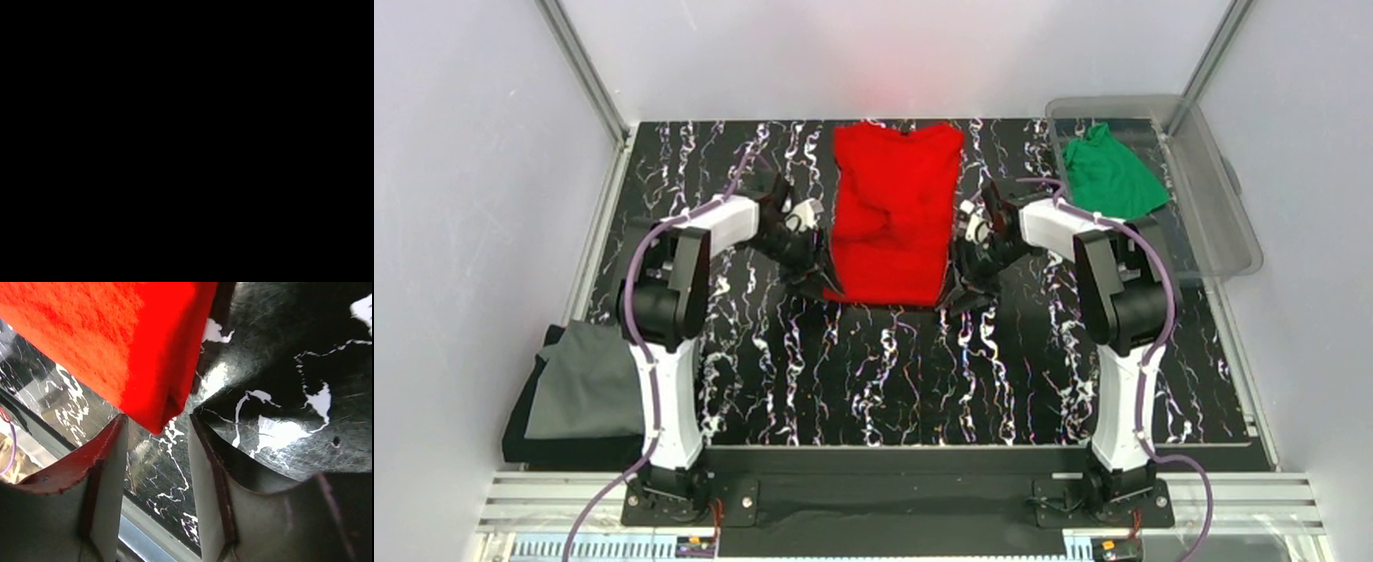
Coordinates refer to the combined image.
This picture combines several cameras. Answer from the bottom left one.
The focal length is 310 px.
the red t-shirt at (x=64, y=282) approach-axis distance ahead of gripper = 2 cm
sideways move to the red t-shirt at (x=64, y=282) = left 3 cm
